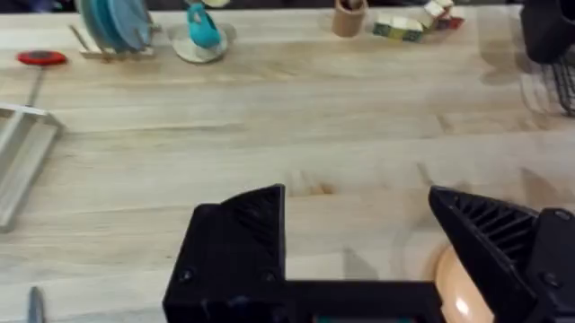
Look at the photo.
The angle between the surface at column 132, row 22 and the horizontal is 79 degrees.
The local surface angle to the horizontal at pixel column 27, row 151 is 1 degree.
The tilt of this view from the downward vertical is 24 degrees.
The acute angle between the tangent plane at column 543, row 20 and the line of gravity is 8 degrees.
